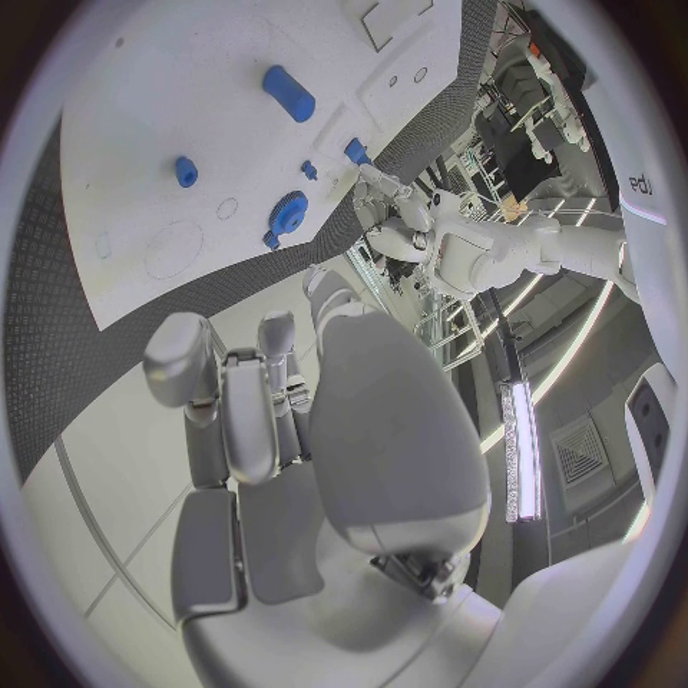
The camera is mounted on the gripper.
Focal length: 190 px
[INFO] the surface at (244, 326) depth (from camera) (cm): 112.8
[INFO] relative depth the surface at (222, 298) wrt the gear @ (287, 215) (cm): 8.4
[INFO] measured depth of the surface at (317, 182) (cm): 23.9
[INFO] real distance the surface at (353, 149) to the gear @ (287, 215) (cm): 11.0
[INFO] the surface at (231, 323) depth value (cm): 106.9
